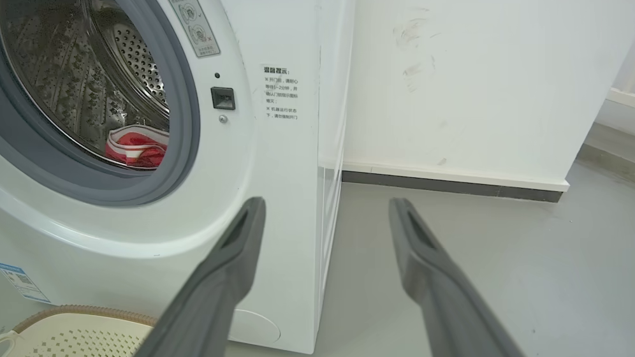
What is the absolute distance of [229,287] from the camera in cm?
7.9

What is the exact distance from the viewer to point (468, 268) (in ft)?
2.486

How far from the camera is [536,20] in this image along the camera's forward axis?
71.2cm

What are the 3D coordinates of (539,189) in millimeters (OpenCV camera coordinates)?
(672, 33, 934)

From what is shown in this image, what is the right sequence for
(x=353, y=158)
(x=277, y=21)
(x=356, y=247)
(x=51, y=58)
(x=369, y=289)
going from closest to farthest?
(x=277, y=21) → (x=51, y=58) → (x=369, y=289) → (x=356, y=247) → (x=353, y=158)

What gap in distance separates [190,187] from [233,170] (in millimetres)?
74

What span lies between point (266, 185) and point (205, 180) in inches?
3.55

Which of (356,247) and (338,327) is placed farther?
(356,247)

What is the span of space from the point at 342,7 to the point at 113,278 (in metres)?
0.543

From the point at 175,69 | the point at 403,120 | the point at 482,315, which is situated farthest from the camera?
the point at 403,120

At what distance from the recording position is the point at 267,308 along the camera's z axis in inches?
19.43

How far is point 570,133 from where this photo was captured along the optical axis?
2.745ft

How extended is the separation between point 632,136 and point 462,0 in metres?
1.117

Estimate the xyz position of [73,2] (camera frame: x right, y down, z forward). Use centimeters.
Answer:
(-46.2, -33.4, 59.1)

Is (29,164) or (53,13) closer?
(29,164)

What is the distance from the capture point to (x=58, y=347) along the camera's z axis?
0.503 meters

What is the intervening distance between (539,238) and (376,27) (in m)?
0.711

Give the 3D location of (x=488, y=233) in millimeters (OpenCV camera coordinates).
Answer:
(472, 153, 857)

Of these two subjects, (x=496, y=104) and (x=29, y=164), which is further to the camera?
(x=496, y=104)

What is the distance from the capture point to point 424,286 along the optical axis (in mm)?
82

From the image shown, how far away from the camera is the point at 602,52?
0.718m

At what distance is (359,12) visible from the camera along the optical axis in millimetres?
766
